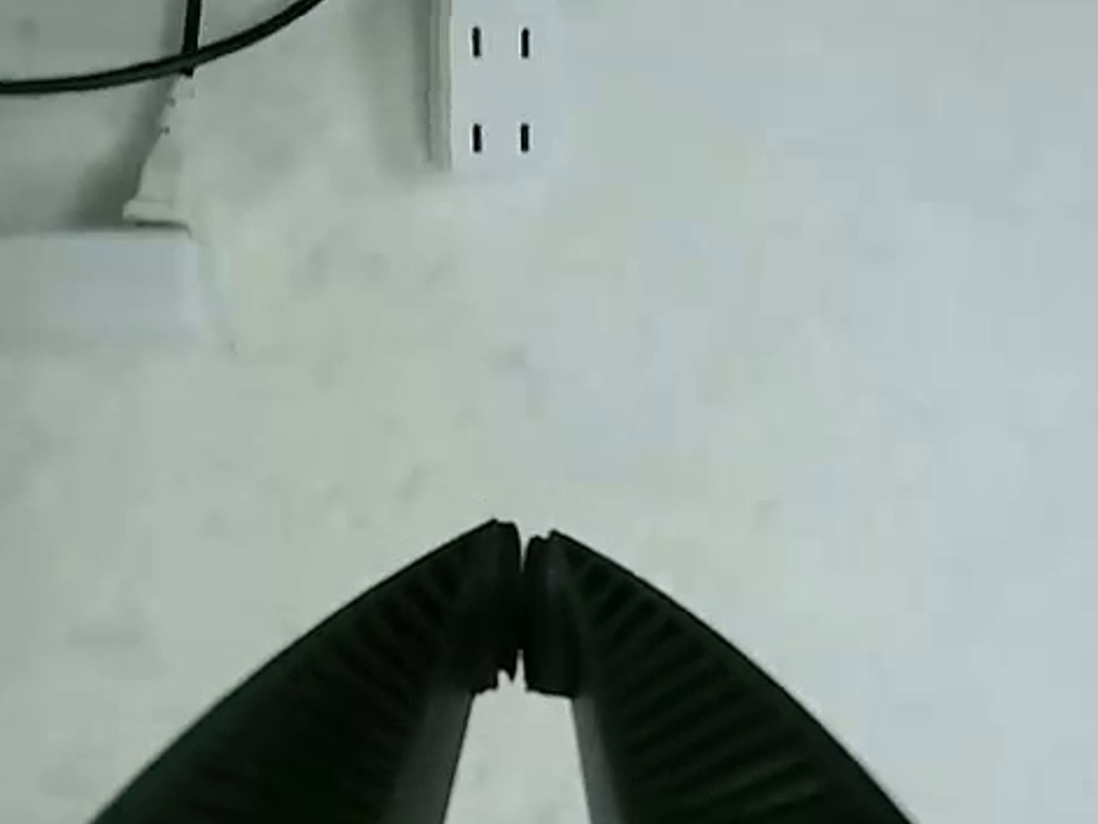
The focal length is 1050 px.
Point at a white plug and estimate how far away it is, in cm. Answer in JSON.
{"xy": [496, 98], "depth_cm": 28.6}
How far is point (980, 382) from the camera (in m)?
0.32
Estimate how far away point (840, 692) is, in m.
0.31
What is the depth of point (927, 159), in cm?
31.9
